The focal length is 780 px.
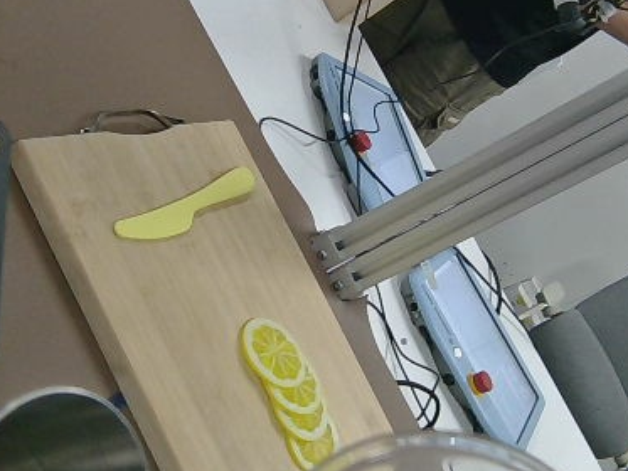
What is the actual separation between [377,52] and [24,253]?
4.367 ft

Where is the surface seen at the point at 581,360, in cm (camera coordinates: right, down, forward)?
(73.6, 34.5, 211.9)

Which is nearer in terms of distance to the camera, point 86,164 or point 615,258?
point 86,164

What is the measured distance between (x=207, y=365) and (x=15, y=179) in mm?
171

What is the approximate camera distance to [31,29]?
56.6 centimetres

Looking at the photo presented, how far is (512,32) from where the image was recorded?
1.566 meters

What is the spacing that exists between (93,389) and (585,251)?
7.561 ft

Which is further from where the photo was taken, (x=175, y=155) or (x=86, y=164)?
(x=175, y=155)

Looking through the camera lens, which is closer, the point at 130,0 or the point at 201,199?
the point at 201,199

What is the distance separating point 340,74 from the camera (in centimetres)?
116.8

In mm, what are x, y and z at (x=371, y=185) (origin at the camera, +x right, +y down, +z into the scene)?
(80, -69, 1080)

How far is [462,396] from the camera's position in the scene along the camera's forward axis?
1.045 meters

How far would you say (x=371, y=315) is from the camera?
0.983m

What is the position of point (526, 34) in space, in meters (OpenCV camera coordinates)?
(0.436, -0.414, 1.566)

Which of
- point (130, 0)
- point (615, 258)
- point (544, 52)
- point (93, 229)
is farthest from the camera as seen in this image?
point (615, 258)

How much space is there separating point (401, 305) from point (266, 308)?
18.60 inches

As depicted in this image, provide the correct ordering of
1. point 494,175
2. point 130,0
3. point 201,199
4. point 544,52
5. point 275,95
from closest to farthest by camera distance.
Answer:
point 201,199 → point 494,175 → point 130,0 → point 275,95 → point 544,52

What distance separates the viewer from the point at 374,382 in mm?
709

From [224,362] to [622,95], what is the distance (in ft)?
1.171

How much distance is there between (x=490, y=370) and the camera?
3.664 ft

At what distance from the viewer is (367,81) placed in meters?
1.249

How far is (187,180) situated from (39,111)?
0.118 meters

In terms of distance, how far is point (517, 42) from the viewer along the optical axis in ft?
5.181
